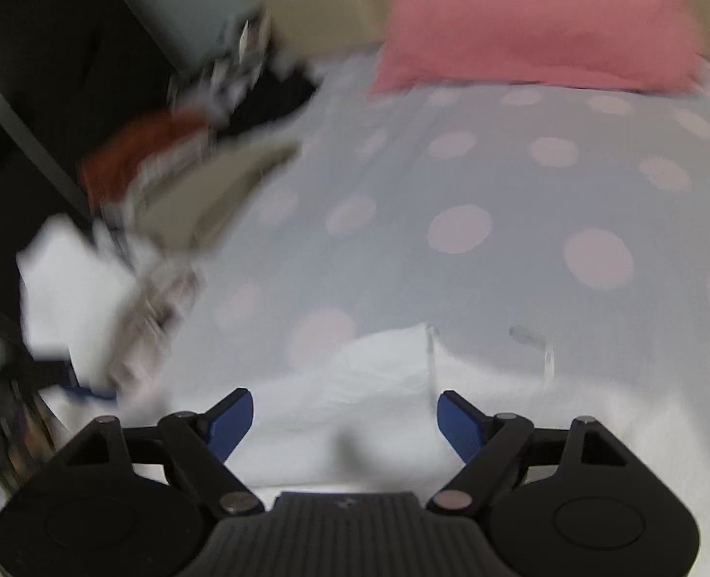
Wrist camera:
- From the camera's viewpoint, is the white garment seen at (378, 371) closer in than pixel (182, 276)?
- Yes
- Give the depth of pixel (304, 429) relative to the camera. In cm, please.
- 28.8 centimeters
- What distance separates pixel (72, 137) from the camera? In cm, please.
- 127.8 centimeters
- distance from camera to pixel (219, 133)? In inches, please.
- 35.2 inches
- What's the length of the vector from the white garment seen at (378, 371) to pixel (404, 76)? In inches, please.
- 26.5 inches
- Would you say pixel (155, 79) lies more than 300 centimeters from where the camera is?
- No
